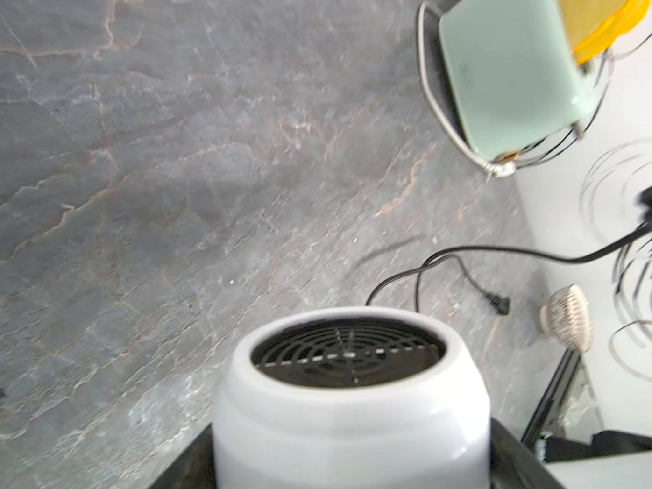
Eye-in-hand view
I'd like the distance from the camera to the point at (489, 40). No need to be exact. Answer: 44 cm.
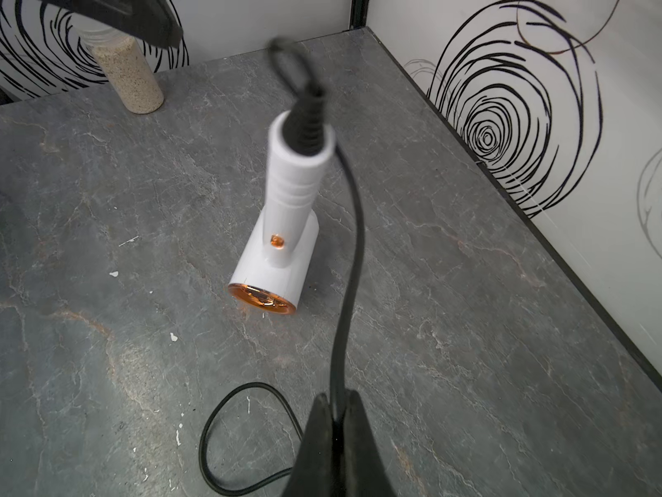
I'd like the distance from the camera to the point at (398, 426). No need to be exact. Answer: 31 cm.
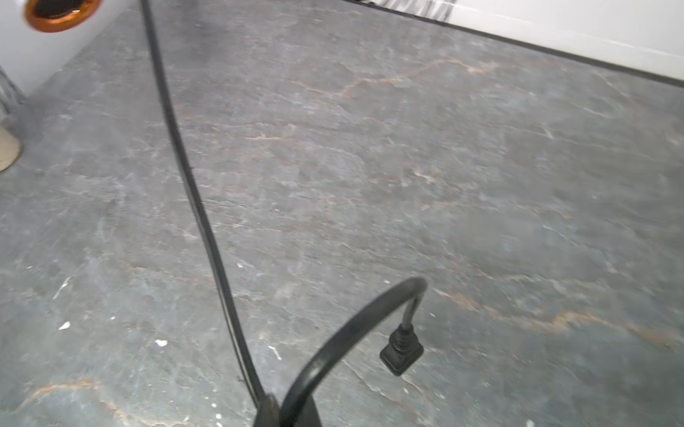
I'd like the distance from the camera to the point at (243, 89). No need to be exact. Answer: 45 cm.
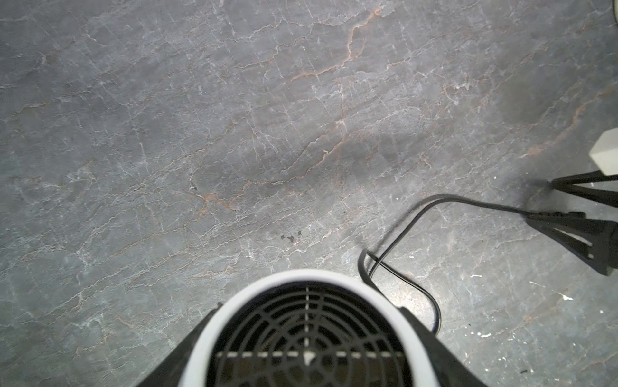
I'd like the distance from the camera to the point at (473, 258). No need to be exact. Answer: 28 cm.
